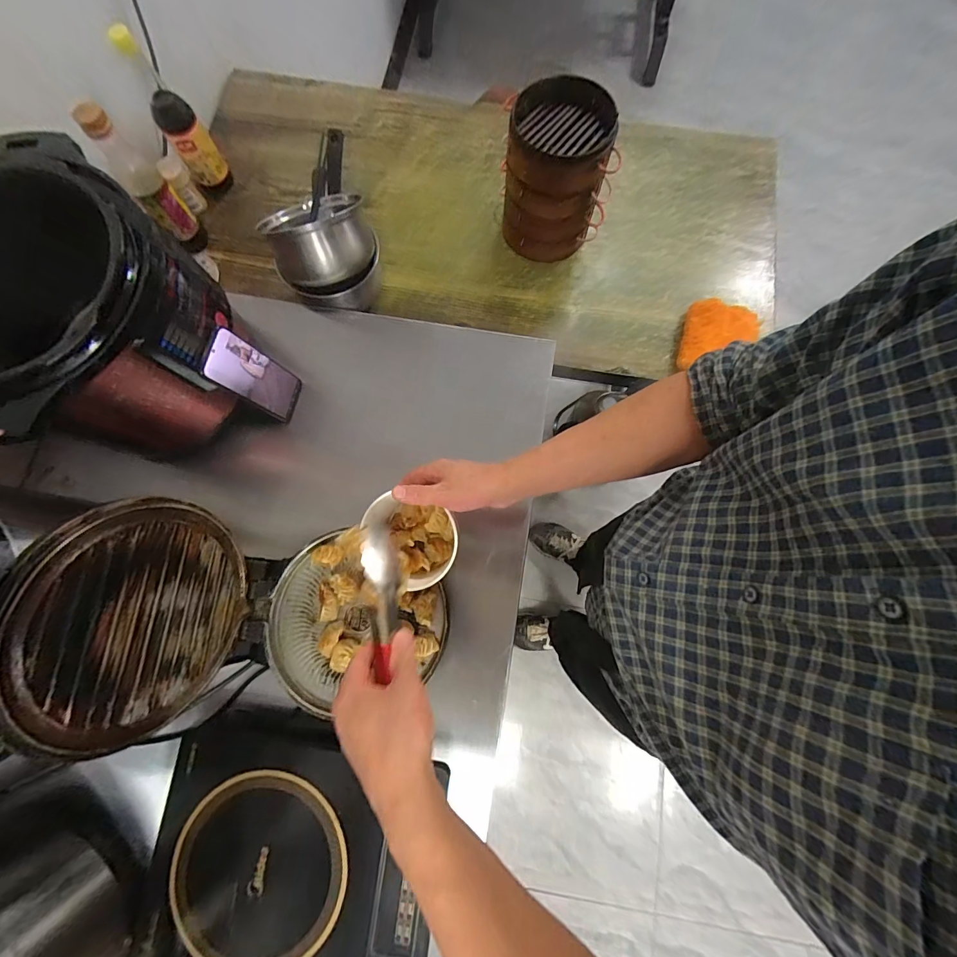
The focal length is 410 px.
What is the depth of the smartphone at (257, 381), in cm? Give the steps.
Edges: (209, 349), (297, 401)
Actual size across the line of sight: about 15.0 cm
Size in pixels = sqrt((297 - 209)^2 + (401 - 349)^2) = 102 px
Depth = focal length * actual size / size in pixels = 410 * 15.0 / 102 = 60.3 cm
